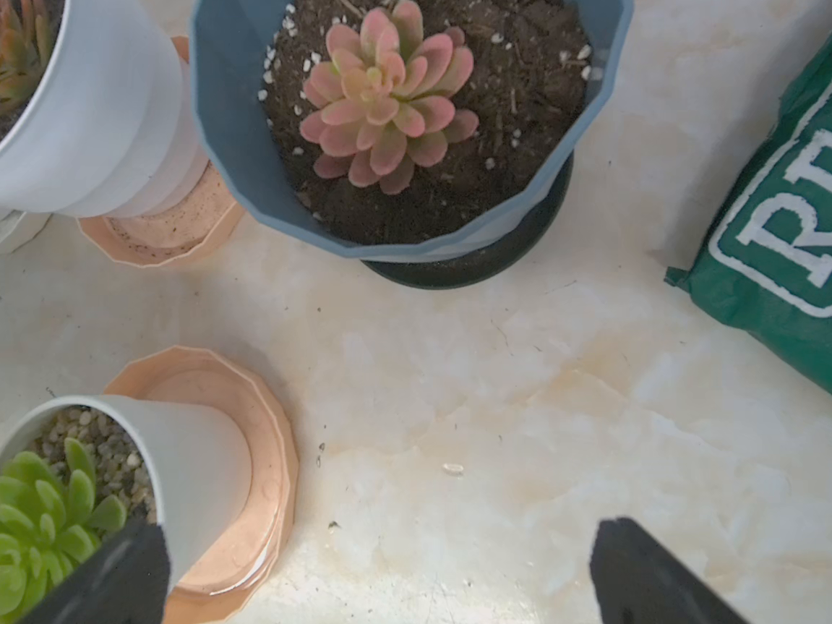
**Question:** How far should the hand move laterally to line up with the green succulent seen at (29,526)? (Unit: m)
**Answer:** 0.126 m to the left.

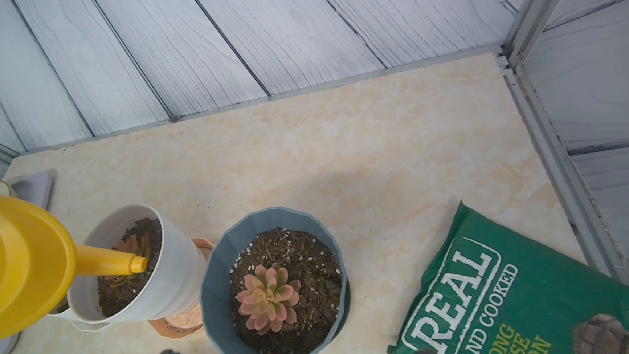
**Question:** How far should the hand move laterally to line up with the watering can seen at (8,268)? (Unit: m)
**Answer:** 0.191 m to the left.

